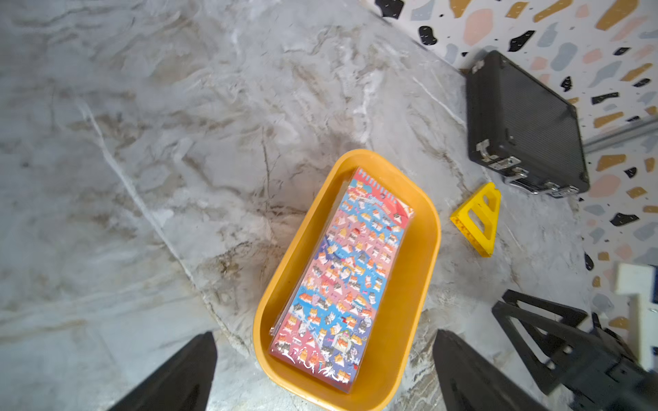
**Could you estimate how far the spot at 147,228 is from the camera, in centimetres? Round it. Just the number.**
22

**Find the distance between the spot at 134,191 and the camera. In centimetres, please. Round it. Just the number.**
23

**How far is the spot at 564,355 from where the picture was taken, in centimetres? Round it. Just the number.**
21

